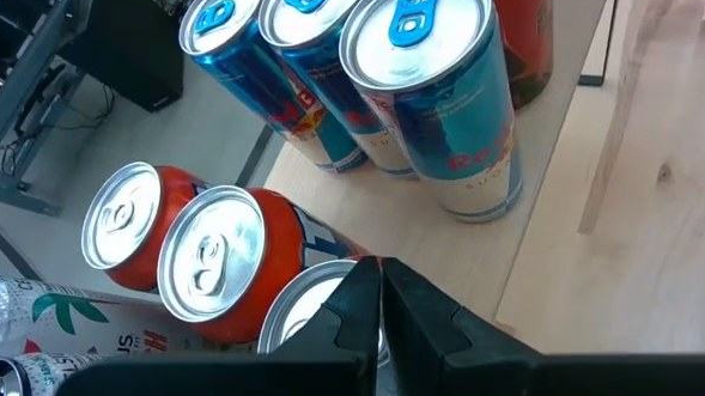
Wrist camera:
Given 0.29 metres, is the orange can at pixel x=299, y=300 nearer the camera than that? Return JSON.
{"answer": true}
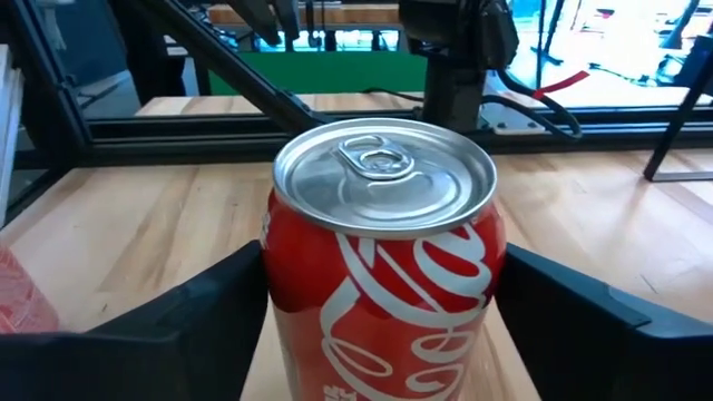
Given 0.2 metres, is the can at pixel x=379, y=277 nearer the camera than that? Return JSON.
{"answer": true}
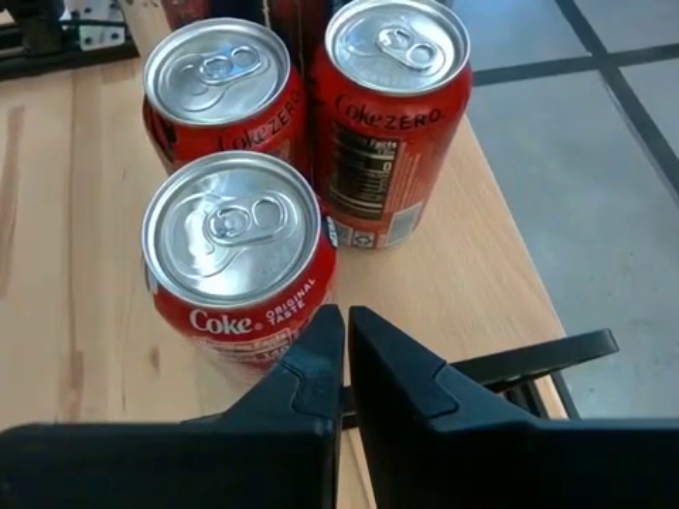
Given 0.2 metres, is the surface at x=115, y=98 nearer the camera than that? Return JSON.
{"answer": false}
